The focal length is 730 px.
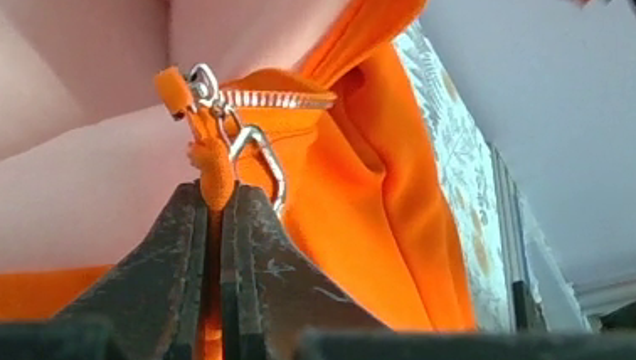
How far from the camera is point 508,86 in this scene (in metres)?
0.88

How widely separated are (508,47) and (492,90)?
0.197 feet

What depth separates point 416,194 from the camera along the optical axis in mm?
482

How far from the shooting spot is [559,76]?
863mm

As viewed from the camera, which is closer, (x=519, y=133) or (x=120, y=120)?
(x=120, y=120)

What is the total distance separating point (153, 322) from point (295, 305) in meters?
0.02

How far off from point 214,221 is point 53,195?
0.13m

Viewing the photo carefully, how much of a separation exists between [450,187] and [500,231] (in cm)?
15.1

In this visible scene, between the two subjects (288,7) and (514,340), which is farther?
(288,7)

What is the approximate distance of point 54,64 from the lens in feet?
0.84

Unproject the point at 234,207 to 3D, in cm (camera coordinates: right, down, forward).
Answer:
(-1.4, 0.5, 12.4)

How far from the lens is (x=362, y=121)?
43.8 cm

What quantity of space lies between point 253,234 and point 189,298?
0.02 metres

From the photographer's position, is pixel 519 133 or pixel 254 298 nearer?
pixel 254 298

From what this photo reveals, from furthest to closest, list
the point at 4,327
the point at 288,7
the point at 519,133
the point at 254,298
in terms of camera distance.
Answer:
the point at 519,133, the point at 288,7, the point at 254,298, the point at 4,327

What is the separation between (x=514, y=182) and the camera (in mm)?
972

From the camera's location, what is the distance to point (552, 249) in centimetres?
104.6

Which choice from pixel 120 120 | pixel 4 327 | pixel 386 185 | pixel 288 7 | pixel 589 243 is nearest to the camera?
pixel 4 327

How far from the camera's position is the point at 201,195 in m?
0.13

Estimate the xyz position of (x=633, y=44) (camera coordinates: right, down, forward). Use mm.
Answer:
(346, -152, 830)

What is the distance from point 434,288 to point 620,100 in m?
0.50

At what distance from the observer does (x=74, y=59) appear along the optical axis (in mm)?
268

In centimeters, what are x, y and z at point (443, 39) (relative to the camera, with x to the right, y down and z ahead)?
(14.2, -16.2, 84.0)
